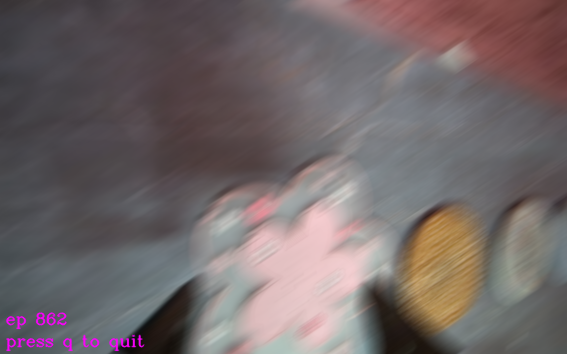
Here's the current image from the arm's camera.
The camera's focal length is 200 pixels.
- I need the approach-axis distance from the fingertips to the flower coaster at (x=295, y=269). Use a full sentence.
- The gripper's remaining advance to be level with the flower coaster at (x=295, y=269) is 0.037 m.
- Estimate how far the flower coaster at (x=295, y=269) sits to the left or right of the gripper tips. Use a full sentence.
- The left/right gap between the gripper fingers and the flower coaster at (x=295, y=269) measures 0.011 m to the right.
